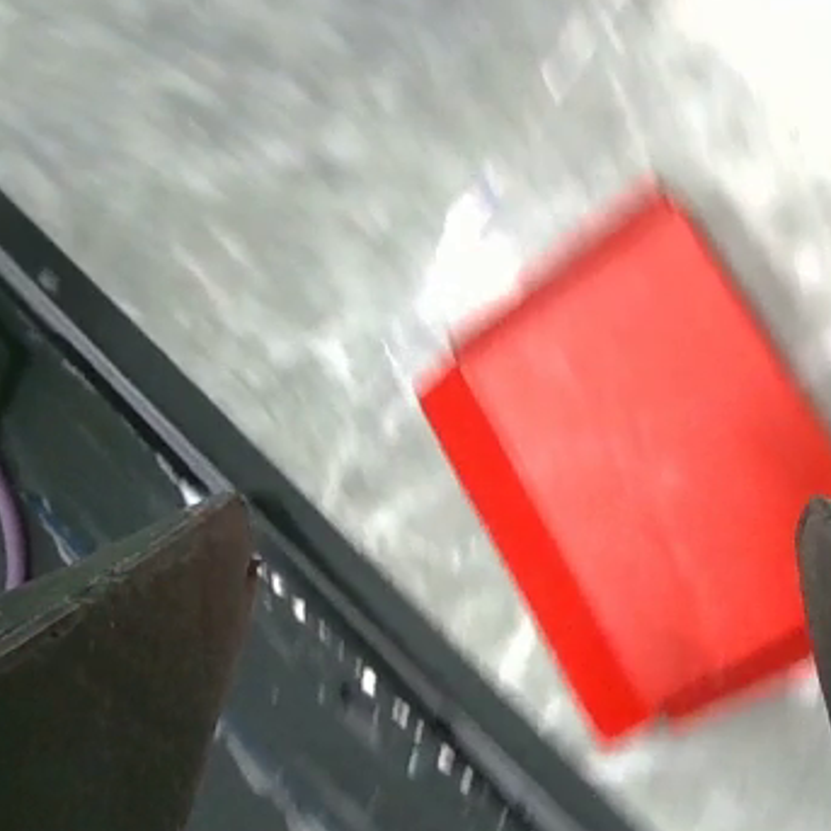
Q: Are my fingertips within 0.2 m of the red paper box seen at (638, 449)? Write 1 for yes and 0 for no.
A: 1
